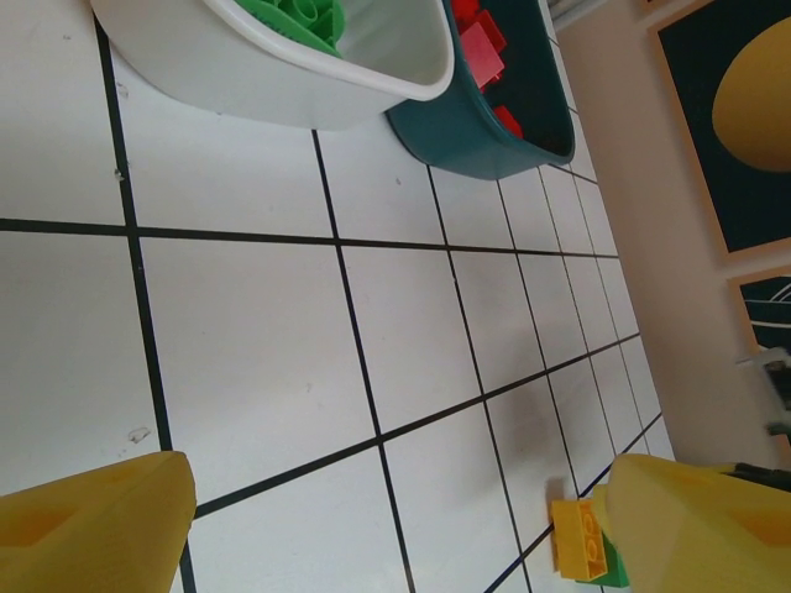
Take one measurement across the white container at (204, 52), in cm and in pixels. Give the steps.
Real size ≈ 14.4 cm
Edges: (131, 64), (452, 64)
Size in pixels = 452 − 131 = 321 px
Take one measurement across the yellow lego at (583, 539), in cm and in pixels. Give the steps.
Real size ≈ 3.0 cm
Edges: (555, 543), (601, 538)
Size in pixels = √((601 − 555)² + (543 − 538)²) = 46 px
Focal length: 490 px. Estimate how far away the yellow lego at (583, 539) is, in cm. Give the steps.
Depth = focal length × real size / size in pixels = 490 × 3.0 / 46 = 32.0 cm
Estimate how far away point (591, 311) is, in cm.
49.9
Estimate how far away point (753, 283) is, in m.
0.585
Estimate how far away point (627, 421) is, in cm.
49.9
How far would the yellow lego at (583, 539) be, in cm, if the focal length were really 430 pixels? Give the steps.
Depth = focal length × real size / size in pixels = 430 × 3.0 / 46 = 28.0 cm
